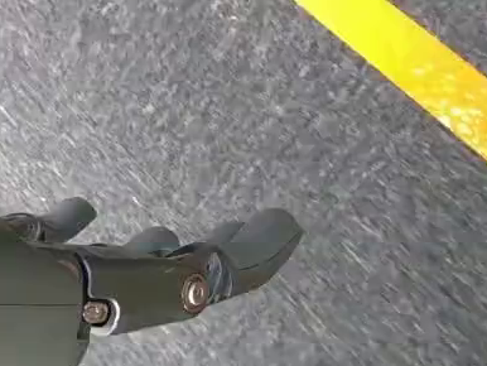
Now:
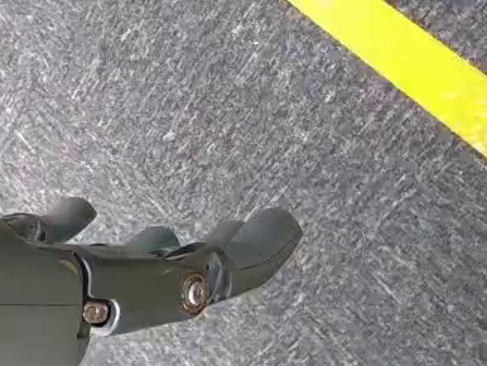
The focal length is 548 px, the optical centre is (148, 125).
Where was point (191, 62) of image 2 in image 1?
[170, 36]
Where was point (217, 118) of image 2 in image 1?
[195, 91]
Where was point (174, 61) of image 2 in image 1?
[154, 35]
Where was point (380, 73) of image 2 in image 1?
[353, 49]
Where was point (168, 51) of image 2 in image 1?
[148, 25]
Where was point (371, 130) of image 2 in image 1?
[343, 104]
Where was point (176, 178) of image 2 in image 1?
[155, 151]
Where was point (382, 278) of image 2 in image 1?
[352, 247]
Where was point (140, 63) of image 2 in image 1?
[120, 37]
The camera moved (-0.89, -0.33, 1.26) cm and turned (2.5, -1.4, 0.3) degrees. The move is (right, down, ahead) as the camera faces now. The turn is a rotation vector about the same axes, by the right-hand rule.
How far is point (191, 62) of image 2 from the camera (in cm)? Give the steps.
Match in image 1: (170, 36)
Lens distortion: small
Corrected for the turn = (170, 36) rotated by (-2.5, 1.4, -0.3) degrees = (183, 60)
Parallax in x = 183 - 191 = -8 px, too small to triangulate
Depth ~ 70.2 cm
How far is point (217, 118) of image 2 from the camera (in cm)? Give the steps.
Match in image 1: (195, 91)
Lens distortion: small
Corrected for the turn = (195, 91) rotated by (-2.5, 1.4, -0.3) degrees = (208, 115)
Parallax in x = 208 - 217 = -9 px, too small to triangulate
Depth ~ 69.0 cm
